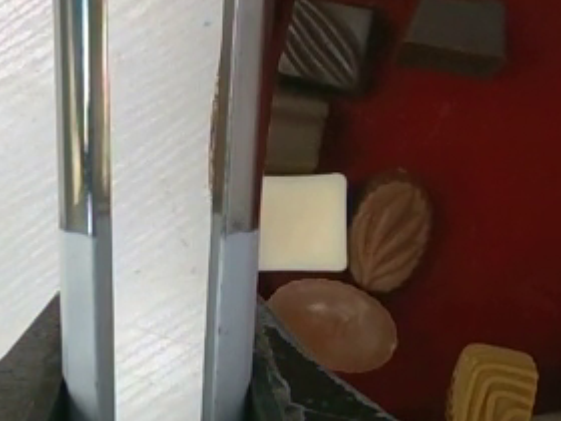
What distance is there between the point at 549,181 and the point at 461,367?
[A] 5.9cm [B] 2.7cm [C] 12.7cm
A
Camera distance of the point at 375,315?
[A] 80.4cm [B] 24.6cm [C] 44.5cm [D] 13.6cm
B
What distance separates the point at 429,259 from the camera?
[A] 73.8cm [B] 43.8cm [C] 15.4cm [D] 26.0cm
D
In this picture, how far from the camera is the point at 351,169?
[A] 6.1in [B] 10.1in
B
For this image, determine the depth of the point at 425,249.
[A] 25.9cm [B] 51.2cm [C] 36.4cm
A
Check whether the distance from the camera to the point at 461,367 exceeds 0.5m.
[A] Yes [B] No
B
